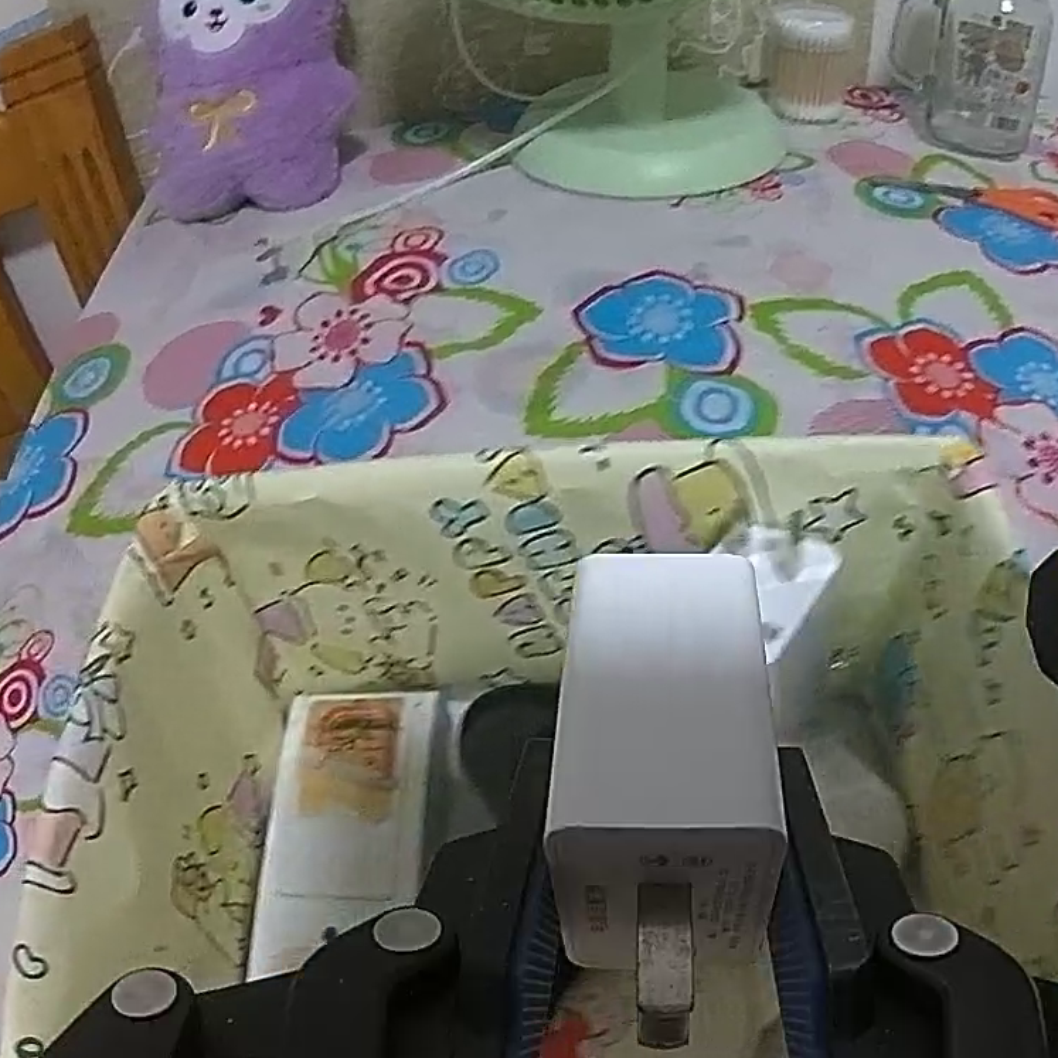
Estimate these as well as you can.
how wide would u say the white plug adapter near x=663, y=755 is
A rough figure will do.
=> 25mm.
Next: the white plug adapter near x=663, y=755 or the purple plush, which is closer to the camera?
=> The white plug adapter.
